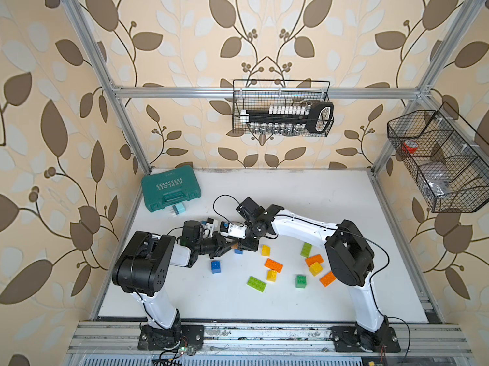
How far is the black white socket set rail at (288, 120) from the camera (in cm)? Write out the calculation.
Real span ~ 11.0 cm
Edges: (287, 105), (289, 135)
Span in the image = sqrt((289 - 287)**2 + (135 - 105)**2) = 30 px
Focal length ~ 240 px
Distance = focal length * real span / span in the image = 240 * 11.0 / 30 = 88.0 cm
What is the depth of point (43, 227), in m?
0.646
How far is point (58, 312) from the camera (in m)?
0.710
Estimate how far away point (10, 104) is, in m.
0.555
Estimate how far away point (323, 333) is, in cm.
77.5
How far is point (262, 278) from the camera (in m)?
0.876
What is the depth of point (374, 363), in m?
0.716
